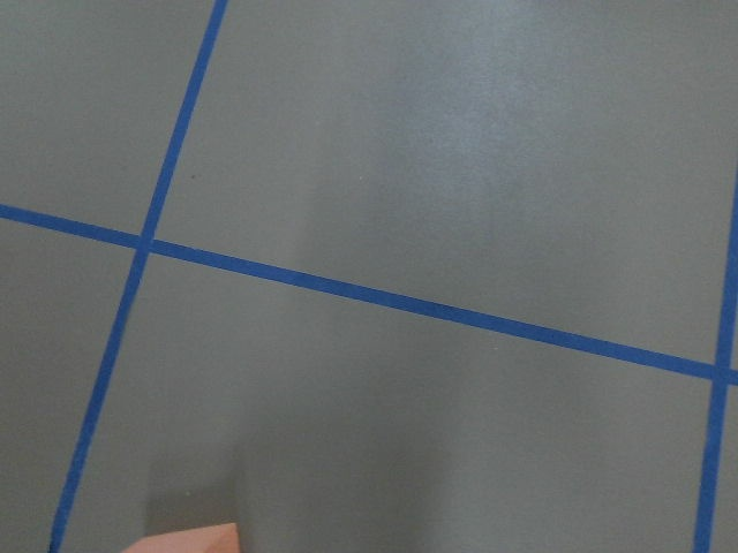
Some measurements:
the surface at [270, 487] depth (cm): 35
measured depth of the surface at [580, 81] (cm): 39
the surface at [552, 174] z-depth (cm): 37
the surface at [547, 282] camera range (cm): 36
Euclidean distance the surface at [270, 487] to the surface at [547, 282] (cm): 23
